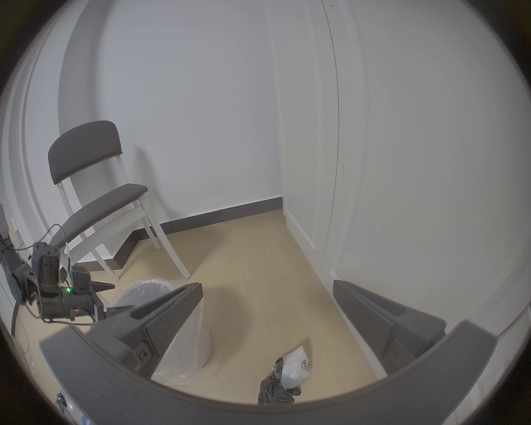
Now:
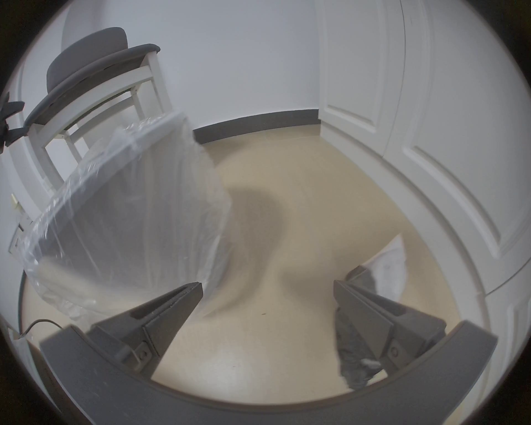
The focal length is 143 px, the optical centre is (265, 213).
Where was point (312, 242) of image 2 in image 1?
[260, 337]
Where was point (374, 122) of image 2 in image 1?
[314, 241]
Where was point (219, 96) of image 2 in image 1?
[202, 193]
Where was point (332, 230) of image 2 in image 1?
[275, 328]
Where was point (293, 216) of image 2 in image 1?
[251, 318]
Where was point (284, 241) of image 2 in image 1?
[243, 336]
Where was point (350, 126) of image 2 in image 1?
[301, 235]
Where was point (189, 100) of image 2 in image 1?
[177, 195]
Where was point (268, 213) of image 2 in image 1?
[235, 315]
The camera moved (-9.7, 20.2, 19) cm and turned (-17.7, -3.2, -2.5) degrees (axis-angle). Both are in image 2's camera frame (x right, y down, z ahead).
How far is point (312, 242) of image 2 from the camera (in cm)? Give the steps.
Same point in image 1: (260, 337)
Lens distortion: too large to triangulate
Depth ≈ 26.9 cm
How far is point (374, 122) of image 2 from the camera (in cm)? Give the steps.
Same point in image 1: (314, 241)
Lens distortion: too large to triangulate
Depth ≈ 28.4 cm
